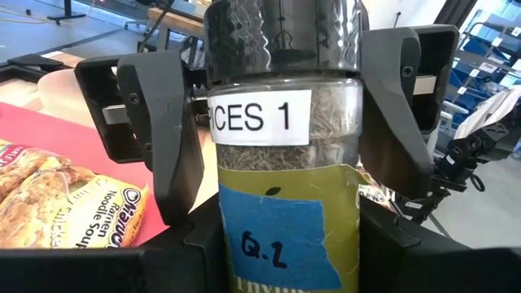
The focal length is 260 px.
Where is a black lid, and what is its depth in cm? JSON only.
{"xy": [270, 36], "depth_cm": 6.1}
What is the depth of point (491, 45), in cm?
343.5
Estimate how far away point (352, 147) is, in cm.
6.8
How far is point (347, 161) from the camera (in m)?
0.07
